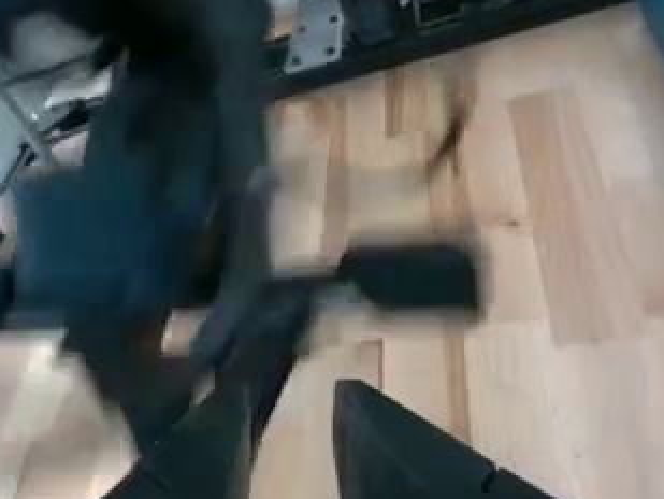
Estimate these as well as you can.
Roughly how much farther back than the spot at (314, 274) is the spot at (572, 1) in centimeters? Roughly 33.6 centimetres
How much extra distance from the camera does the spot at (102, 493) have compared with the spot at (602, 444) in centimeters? Roughly 5.8 centimetres
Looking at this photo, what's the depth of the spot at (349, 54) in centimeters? Roughly 59.7 centimetres
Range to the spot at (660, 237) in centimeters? Roughly 39.8 centimetres
